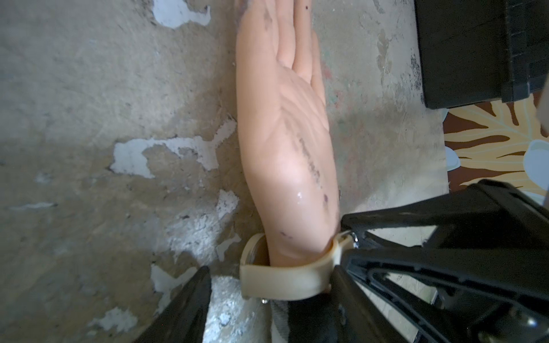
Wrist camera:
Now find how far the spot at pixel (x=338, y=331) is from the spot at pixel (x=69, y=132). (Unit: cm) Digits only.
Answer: 13.5
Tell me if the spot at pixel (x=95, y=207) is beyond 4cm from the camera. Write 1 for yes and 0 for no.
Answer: 1
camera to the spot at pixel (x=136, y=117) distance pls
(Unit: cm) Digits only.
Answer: 8.6
